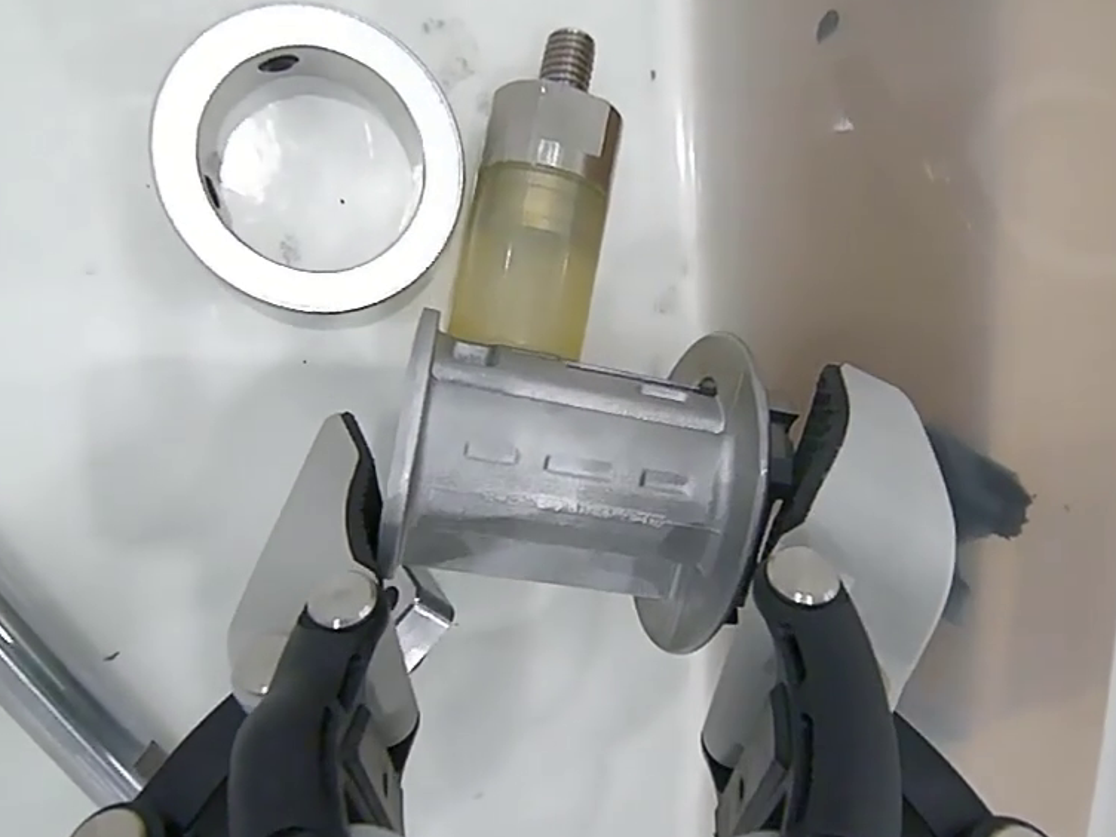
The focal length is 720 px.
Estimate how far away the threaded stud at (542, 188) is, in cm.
12.4
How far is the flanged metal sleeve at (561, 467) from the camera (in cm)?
10.0
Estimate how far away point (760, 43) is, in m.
0.13
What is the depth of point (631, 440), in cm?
10.6
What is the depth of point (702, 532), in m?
0.11
